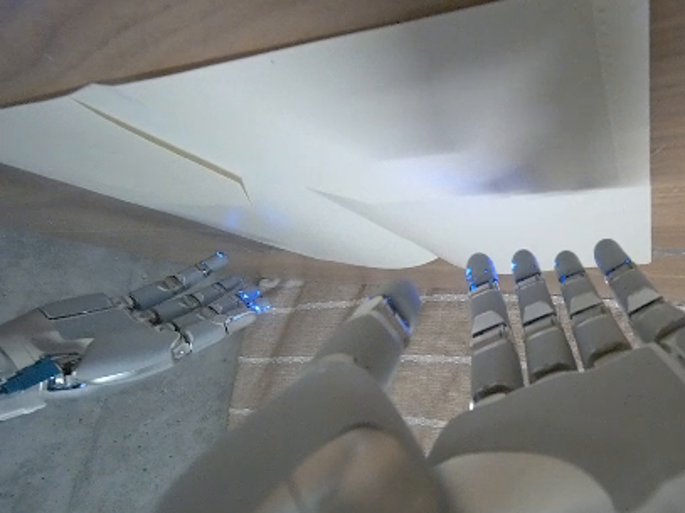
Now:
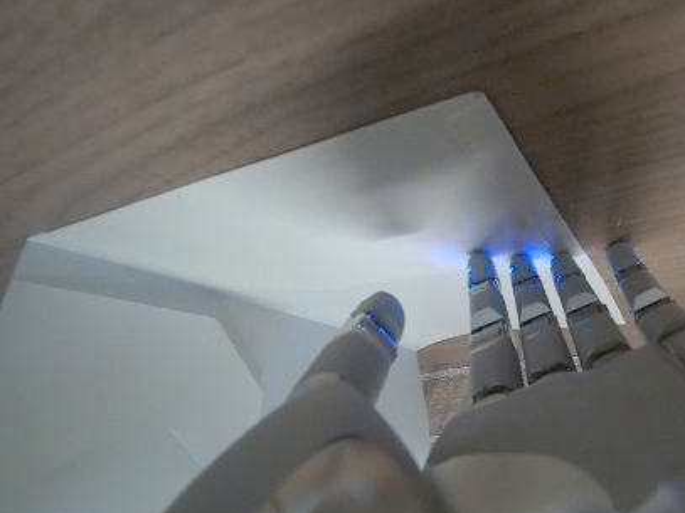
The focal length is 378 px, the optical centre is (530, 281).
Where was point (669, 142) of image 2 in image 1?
out of view
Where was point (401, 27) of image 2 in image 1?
out of view
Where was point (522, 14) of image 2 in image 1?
out of view
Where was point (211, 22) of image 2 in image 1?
out of view
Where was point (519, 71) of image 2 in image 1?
out of view
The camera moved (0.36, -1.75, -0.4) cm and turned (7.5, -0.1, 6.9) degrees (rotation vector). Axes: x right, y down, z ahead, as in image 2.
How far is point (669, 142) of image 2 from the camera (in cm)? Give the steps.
In image 1: out of view, so can't triangulate
Estimated depth: about 11.7 cm
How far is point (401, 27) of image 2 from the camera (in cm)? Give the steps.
In image 1: out of view, so can't triangulate
Estimated depth: about 8.1 cm
